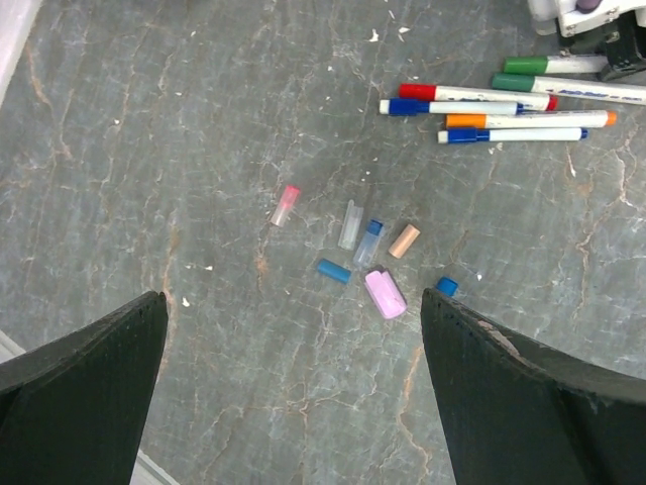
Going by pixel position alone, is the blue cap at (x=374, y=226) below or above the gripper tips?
Above
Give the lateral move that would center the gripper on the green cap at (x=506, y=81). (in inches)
6.7 inches right
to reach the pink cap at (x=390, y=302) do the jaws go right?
Yes
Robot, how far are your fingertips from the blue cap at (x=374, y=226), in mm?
249 millimetres
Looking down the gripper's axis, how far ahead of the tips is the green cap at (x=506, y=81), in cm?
23.8 centimetres
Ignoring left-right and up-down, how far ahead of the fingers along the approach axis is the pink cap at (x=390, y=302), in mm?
121 millimetres
